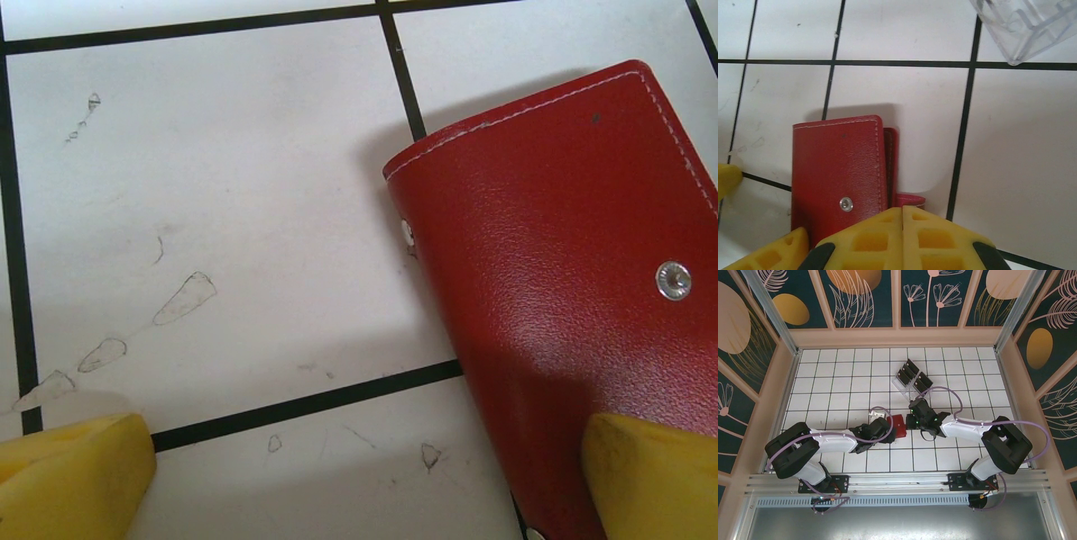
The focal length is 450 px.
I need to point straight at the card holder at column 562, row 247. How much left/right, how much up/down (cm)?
right 4.3; up 3.4
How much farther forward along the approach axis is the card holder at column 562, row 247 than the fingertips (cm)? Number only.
2.1
